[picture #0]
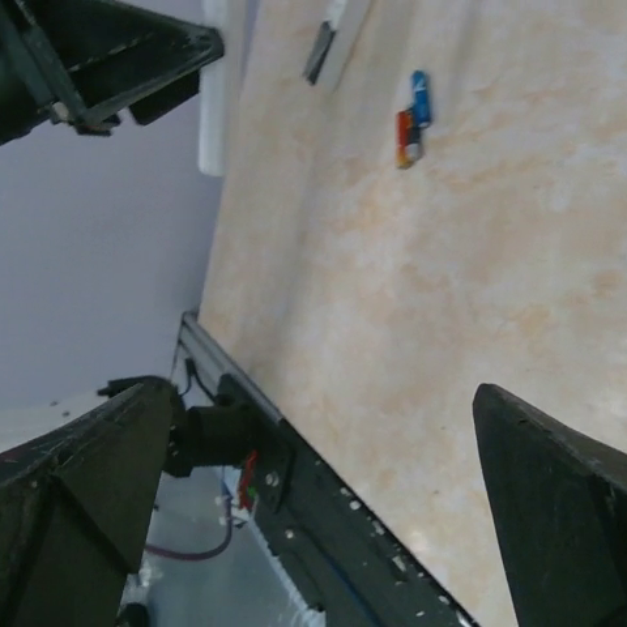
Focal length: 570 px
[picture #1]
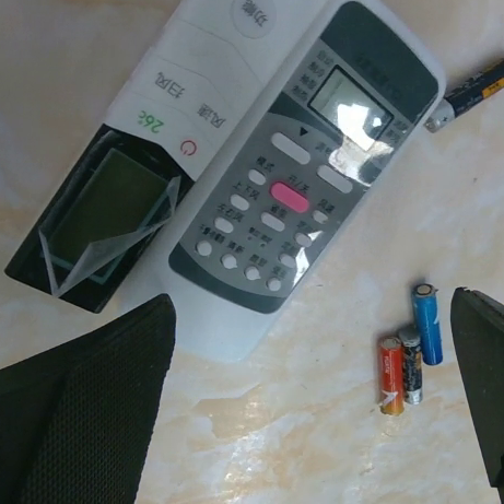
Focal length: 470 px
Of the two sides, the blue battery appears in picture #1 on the right.
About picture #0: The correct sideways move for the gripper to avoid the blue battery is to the left.
